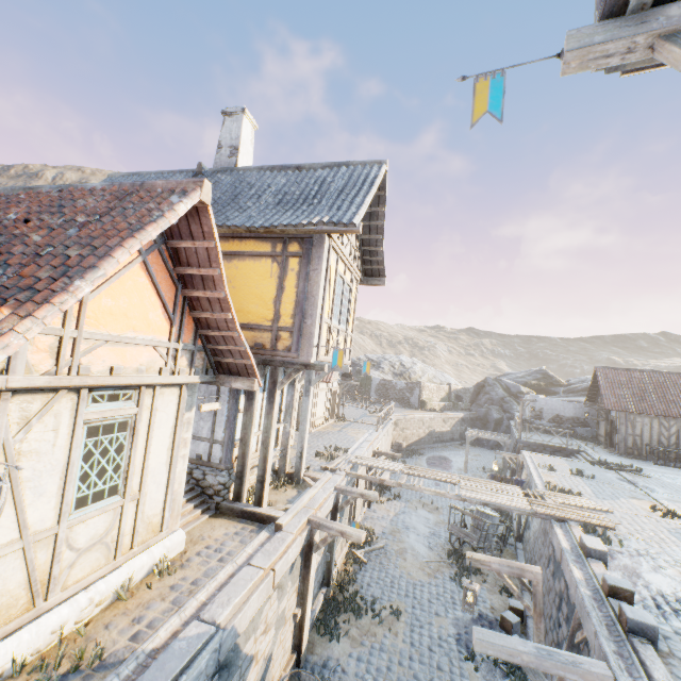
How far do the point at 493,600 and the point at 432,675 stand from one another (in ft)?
13.9

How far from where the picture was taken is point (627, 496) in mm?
13586

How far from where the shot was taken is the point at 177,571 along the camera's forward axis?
19.9 ft

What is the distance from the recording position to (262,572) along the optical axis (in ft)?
20.0

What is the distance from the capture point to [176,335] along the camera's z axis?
6.00 m

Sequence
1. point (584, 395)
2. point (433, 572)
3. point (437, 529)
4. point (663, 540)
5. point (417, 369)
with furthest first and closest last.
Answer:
point (417, 369) > point (584, 395) > point (437, 529) > point (433, 572) > point (663, 540)

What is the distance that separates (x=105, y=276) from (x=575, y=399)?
147 ft

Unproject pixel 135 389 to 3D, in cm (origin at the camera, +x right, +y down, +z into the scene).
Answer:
(-331, 80, 550)

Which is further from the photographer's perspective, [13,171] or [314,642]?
[13,171]

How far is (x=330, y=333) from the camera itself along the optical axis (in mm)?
8914

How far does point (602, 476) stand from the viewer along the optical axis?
54.5 ft

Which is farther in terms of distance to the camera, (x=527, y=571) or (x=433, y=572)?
(x=433, y=572)

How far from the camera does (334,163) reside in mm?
10336

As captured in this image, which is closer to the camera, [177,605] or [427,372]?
[177,605]

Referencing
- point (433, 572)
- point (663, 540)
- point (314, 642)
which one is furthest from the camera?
point (433, 572)

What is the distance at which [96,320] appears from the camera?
4.55 meters

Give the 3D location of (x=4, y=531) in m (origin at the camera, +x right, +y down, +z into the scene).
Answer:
(-3.85, 2.19, 3.90)

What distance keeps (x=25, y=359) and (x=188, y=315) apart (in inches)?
106

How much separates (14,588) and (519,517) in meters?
16.8

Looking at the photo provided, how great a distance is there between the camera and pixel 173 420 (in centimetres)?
640

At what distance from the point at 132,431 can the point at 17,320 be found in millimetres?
3029

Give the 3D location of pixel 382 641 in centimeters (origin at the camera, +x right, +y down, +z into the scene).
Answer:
(113, 810, 918)

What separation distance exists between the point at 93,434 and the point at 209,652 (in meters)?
3.33
